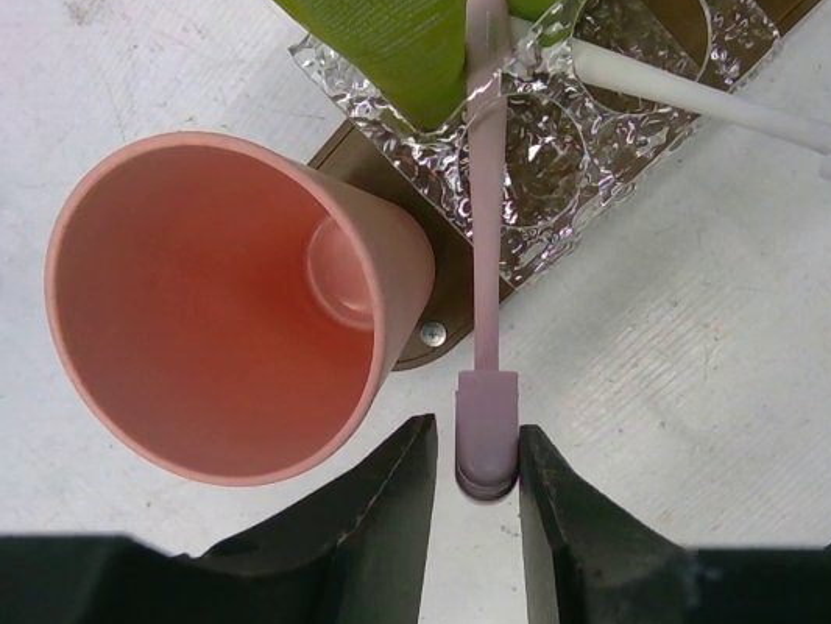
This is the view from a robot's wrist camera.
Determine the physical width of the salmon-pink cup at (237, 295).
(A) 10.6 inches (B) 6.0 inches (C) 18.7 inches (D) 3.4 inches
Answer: (D)
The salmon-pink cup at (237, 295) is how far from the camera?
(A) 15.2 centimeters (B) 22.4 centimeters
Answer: (B)
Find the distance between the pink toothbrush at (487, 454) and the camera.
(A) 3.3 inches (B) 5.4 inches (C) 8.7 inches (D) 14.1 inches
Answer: (B)
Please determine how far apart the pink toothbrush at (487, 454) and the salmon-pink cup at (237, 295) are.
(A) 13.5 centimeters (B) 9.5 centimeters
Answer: (A)
